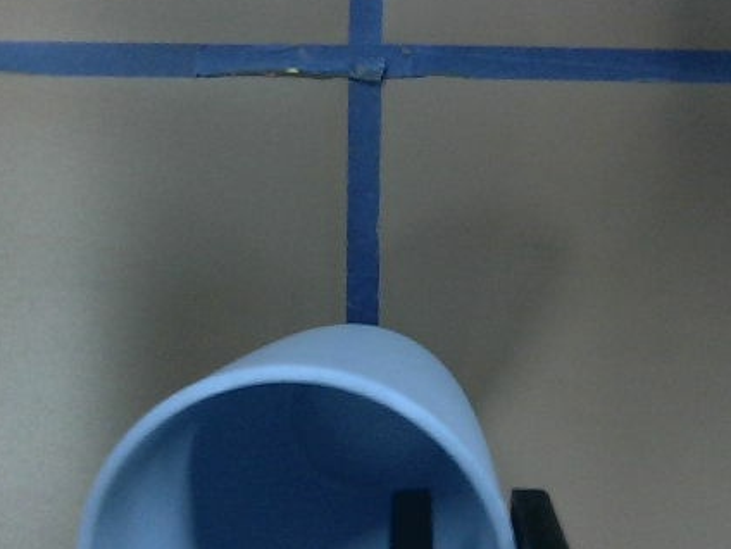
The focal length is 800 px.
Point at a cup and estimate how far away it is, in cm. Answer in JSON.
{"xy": [199, 542], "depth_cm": 19.2}
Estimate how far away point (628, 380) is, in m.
0.25
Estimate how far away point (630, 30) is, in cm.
24.0
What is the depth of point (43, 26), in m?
0.23
